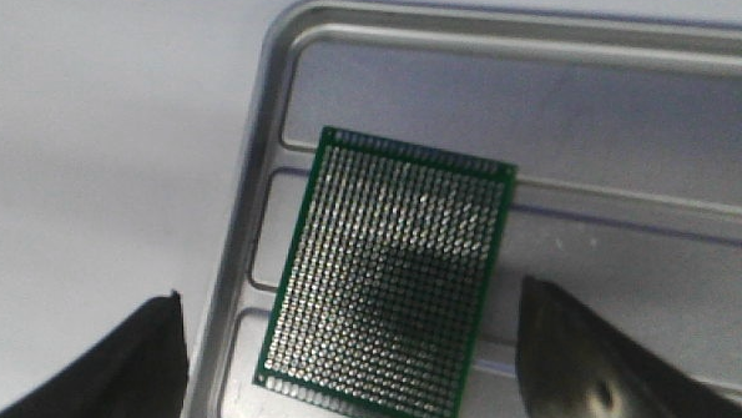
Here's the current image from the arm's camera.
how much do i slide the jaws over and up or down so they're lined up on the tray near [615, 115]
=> Right: 7.5 centimeters and up: 2.3 centimeters.
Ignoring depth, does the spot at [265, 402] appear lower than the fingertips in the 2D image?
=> Yes.
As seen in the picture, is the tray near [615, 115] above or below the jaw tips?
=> Above.
